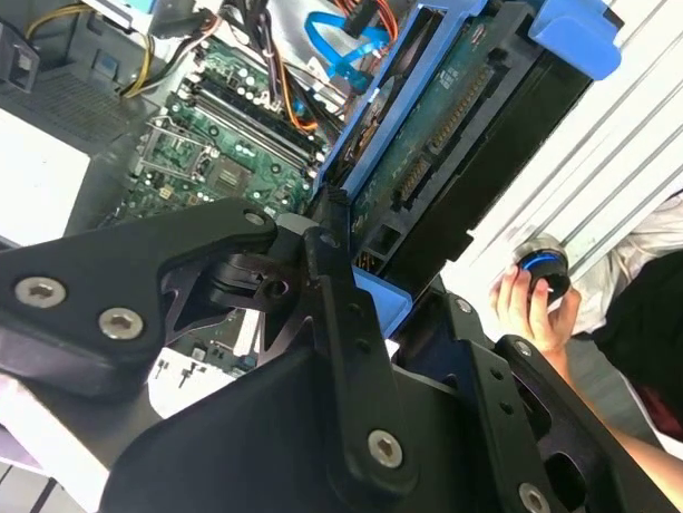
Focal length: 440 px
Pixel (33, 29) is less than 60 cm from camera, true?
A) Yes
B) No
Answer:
A)
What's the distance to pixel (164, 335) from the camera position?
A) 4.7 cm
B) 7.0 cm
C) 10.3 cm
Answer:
B)
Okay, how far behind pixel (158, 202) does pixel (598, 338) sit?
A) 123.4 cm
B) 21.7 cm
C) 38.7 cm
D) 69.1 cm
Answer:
C)
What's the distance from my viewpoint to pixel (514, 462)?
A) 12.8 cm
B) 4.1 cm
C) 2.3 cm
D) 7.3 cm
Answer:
D)
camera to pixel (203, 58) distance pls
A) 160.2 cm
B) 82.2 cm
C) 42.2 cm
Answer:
C)
